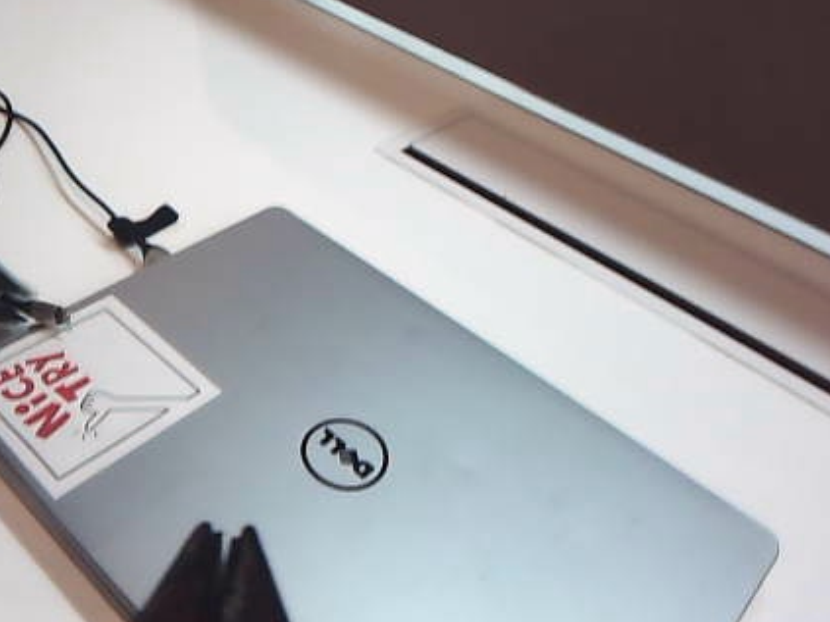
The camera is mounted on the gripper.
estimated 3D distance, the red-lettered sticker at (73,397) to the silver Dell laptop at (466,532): 188 millimeters
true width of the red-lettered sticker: 90 millimeters
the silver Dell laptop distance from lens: 382 millimeters
